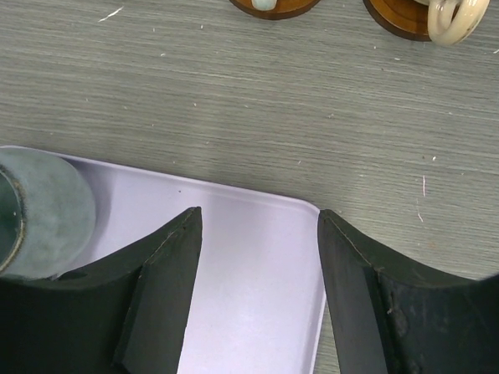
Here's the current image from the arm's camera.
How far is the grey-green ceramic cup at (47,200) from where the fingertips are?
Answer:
Approximately 0.144 m.
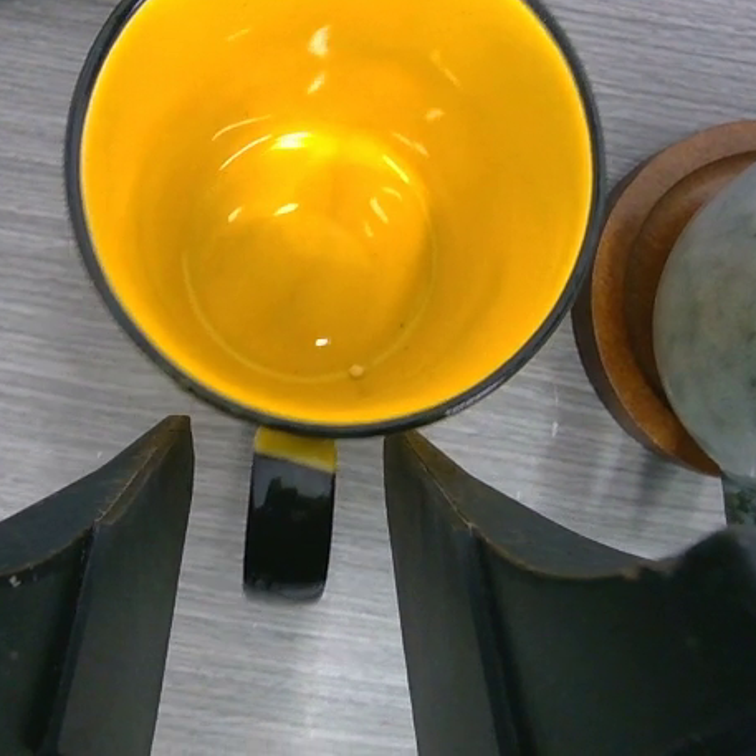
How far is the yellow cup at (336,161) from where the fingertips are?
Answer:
Approximately 0.064 m.
